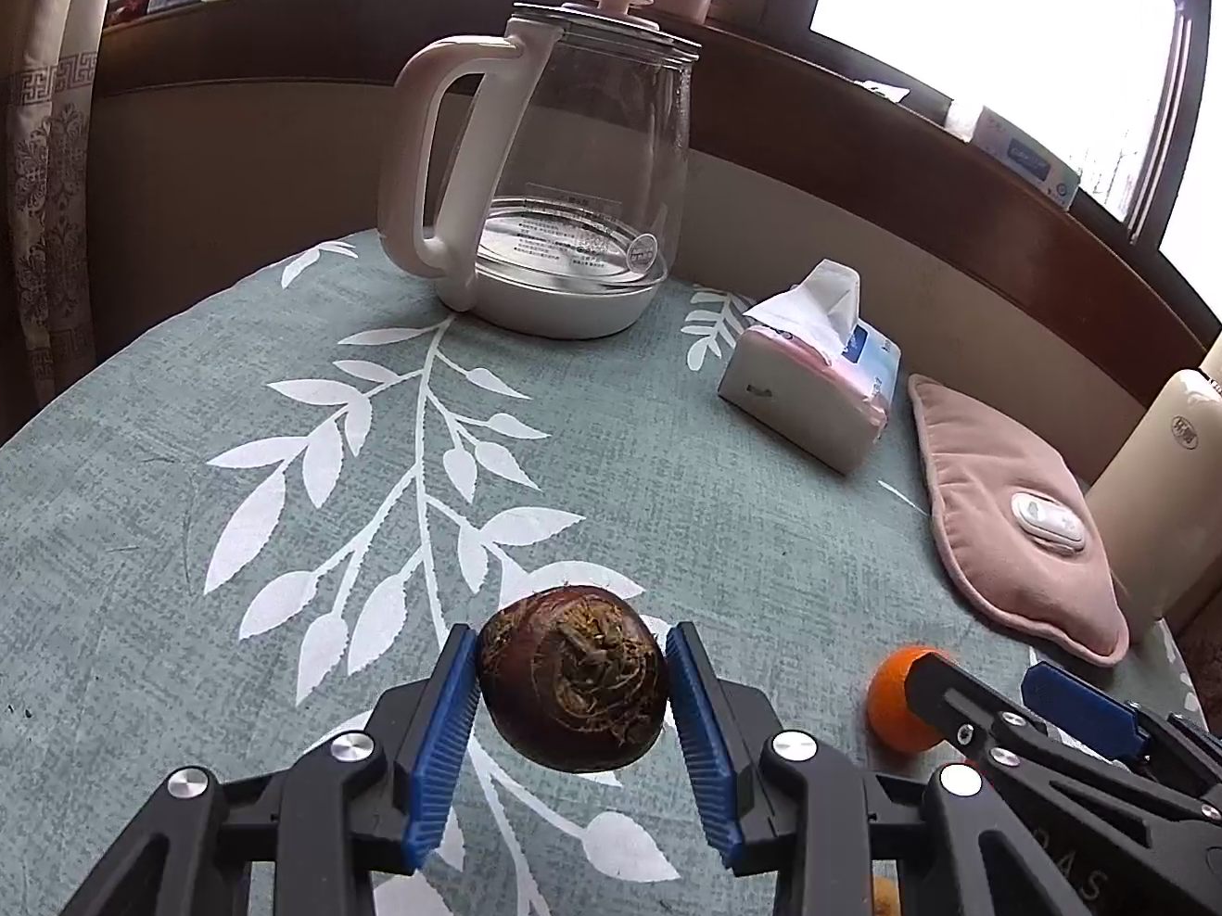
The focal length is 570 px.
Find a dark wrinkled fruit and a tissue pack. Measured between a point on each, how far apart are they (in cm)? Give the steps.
Dark wrinkled fruit: at (570, 673), depth ≈ 10.7 cm
Tissue pack: at (828, 400), depth ≈ 27.8 cm
Gap across the image ≈ 15.9 cm
Depth gap = 27.8 - 10.7 = 17.1 cm
Straight-line distance = √(gap across the image² + depth gap²) = √(15.9² + 17.1²) = 23.3 cm
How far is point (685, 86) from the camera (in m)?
0.259
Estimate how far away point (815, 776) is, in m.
0.068
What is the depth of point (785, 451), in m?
0.290
